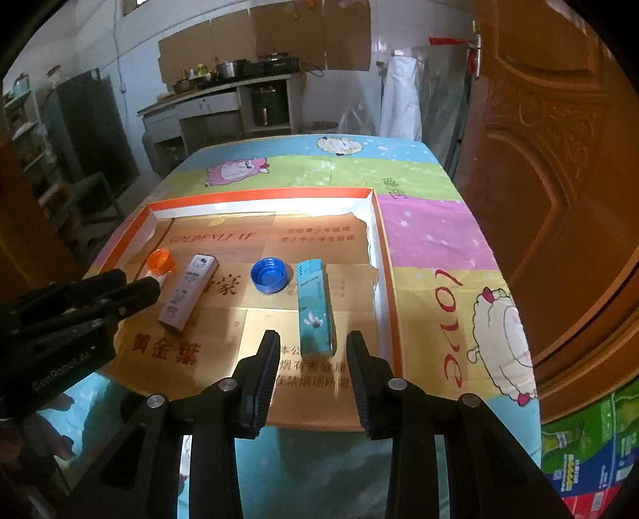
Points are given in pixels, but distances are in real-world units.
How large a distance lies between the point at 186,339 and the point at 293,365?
94mm

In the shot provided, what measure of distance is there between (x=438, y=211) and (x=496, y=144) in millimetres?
561

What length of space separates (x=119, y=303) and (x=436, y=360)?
0.215 metres

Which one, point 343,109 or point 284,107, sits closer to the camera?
point 284,107

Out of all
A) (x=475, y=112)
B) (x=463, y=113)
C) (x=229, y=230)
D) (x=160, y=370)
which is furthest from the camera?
(x=463, y=113)

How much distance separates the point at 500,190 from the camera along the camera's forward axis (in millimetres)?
538

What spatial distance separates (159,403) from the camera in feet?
0.198

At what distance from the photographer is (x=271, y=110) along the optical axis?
135.1cm

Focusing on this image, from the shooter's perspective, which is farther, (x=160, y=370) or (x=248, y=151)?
(x=248, y=151)

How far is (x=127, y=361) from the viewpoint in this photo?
16.5 cm

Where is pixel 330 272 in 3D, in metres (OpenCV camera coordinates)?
(0.013, 0.000, 0.214)

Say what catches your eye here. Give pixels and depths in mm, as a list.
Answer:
- cartoon-sheep tablecloth [431,240]: 245 mm
- teal box [314,304]: 181 mm
- shallow orange-rimmed cardboard tray [260,198]: 268 mm
- silver Hello Kitty box [188,294]: 194 mm
- orange cap [161,262]: 222 mm
- blue cap [268,276]: 210 mm

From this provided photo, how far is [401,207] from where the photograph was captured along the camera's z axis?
0.936 feet

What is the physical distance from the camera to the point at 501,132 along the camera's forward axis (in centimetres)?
48.1

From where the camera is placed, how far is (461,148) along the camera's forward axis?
0.793 metres

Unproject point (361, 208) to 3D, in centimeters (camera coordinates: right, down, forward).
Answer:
(5.1, -7.1, 26.1)

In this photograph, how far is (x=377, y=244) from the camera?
0.216m

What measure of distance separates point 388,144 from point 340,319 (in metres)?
0.408
